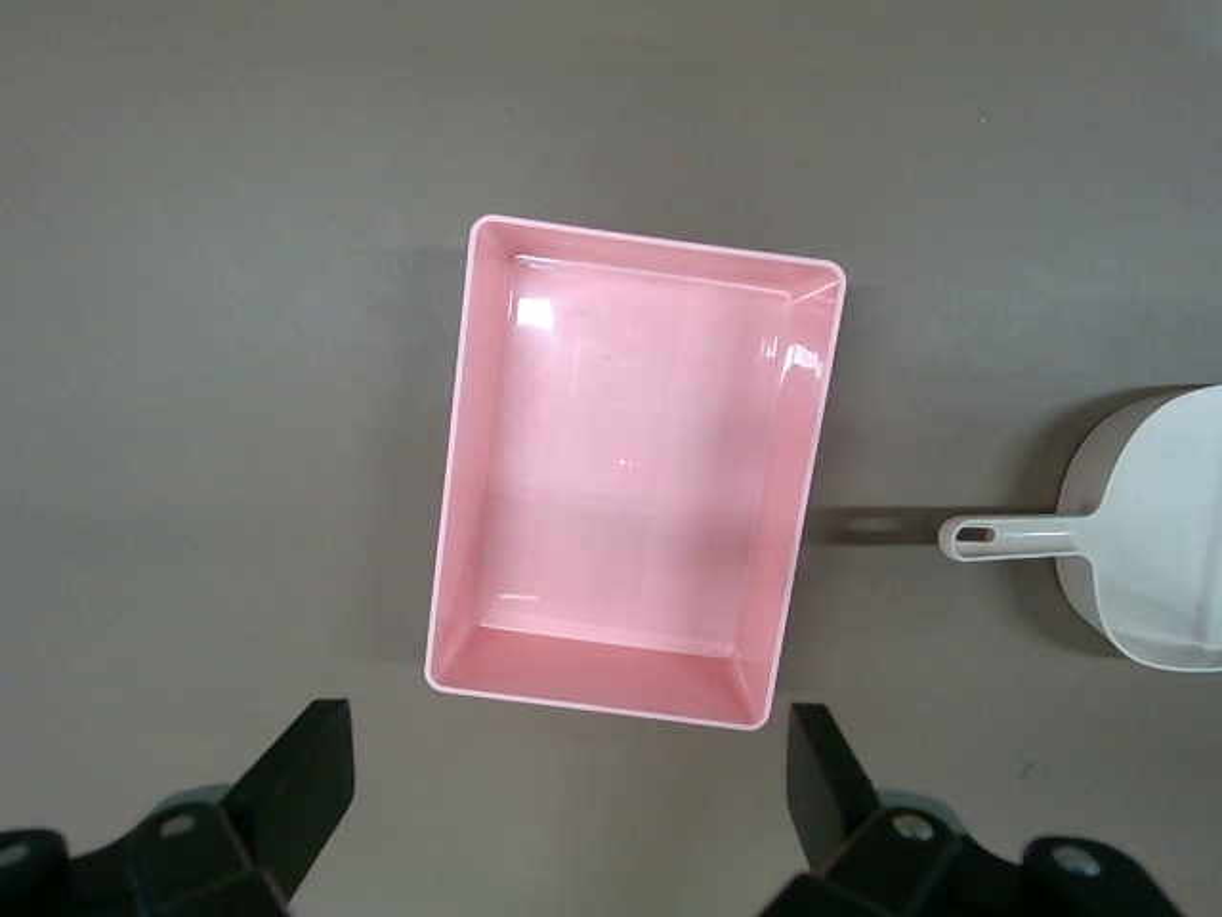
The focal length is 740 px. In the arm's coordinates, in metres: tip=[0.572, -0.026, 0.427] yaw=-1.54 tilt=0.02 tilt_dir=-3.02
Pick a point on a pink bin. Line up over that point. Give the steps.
Pink bin: at (623, 478)
Going straight down, the gripper lands at: (603, 487)
Offset right in the picture: about 0.015 m
Offset up in the picture: about 0.007 m
Picture right, in the arm's axes = (cos(yaw), sin(yaw)) = (cos(-1.54), sin(-1.54)) = (0.031, -1.000)
Picture up, in the arm's axes = (-sin(yaw), cos(yaw)) = (1.000, 0.031)
Move = offset right * picture right + offset up * picture up = 0.015 * (0.031, -1.000) + 0.007 * (1.000, 0.031) = (0.007, -0.015) m
Target = tip + move = (0.572, -0.026) + (0.007, -0.015) = (0.579, -0.041) m
Distance to move = sqrt(0.007^2 + (-0.015)^2) = 0.017 m
Lined up before the move (within 0.02 m)? 0.017 < 0.02, so yes
